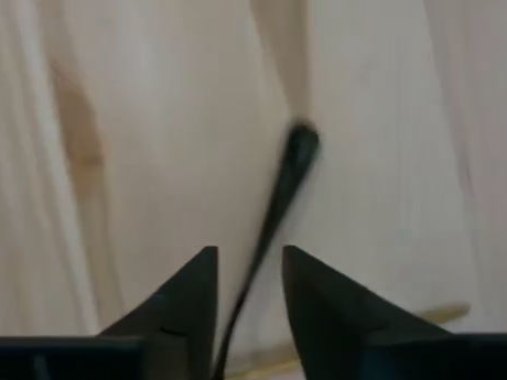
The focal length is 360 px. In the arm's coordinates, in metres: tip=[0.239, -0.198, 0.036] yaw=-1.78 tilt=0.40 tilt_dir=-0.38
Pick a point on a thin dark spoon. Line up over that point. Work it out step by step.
Thin dark spoon: pixel (279, 209)
Spot straight below the gripper: (235, 248)
Offset right in the image ≈ 0.020 m
Offset up in the image ≈ 0.017 m
Image right, in the arm's axes = (cos(yaw), sin(yaw)) = (cos(-1.78), sin(-1.78)) = (-0.208, -0.978)
Image up, in the arm's axes = (-sin(yaw), cos(yaw)) = (0.978, -0.208)
Move = offset right × image right + offset up × image up = 0.020 × (-0.208, -0.978) + 0.017 × (0.978, -0.208) = (0.012, -0.023) m
Target = tip + move = (0.239, -0.198) + (0.012, -0.023) = (0.251, -0.221) m
Distance to move = √(0.012² + (-0.023)²) = 0.026 m
Lined up before the move (within 0.02 m)? 0.026 ≥ 0.02, so no
